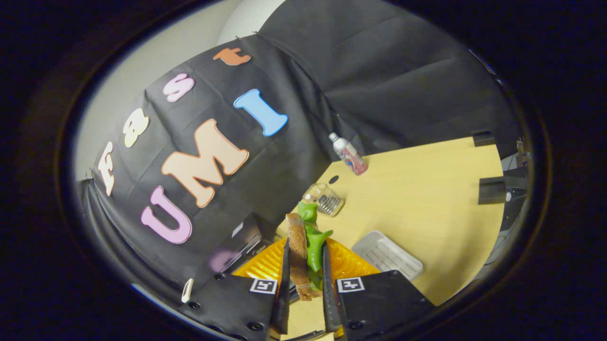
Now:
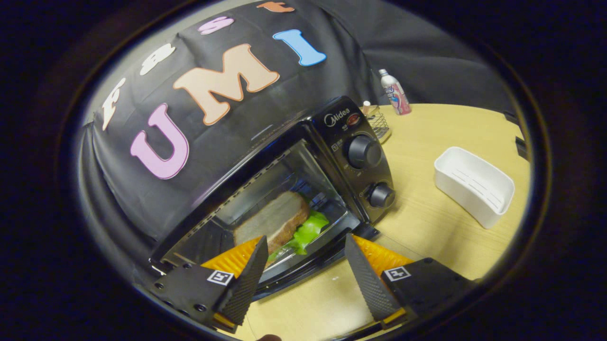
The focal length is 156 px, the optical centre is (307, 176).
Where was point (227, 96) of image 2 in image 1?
[209, 181]
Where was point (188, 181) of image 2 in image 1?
[196, 244]
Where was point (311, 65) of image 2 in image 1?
[274, 133]
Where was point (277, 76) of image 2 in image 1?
[246, 153]
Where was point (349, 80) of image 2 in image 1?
[313, 140]
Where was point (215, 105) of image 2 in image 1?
[202, 190]
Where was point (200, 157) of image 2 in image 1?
[201, 229]
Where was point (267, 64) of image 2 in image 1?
[235, 142]
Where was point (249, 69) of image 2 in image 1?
[221, 151]
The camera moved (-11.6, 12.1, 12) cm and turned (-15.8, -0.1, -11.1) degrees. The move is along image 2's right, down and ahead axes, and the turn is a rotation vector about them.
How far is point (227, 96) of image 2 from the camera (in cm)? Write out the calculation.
In image 1: (209, 181)
Lens distortion: too large to triangulate
Depth by eye ≈ 46.6 cm
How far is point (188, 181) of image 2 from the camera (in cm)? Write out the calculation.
In image 1: (196, 244)
Lens distortion: too large to triangulate
Depth by eye ≈ 51.5 cm
